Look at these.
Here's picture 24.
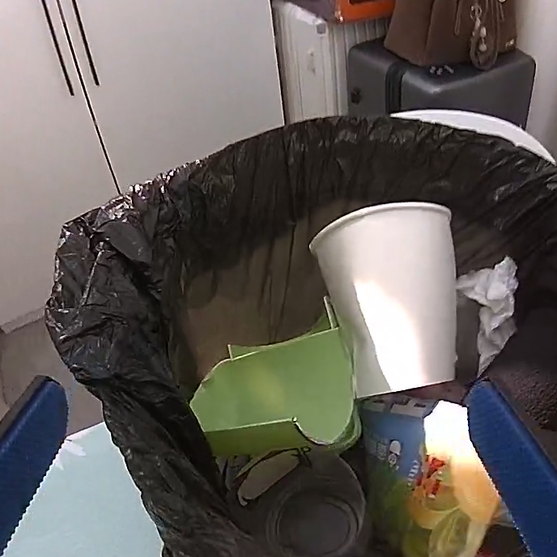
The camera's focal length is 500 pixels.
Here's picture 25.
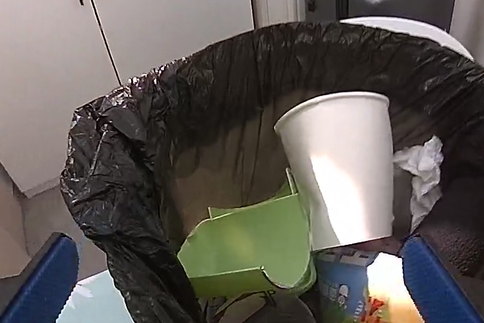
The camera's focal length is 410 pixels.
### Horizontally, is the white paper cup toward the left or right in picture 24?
Right

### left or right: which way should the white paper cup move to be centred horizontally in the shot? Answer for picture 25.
Left

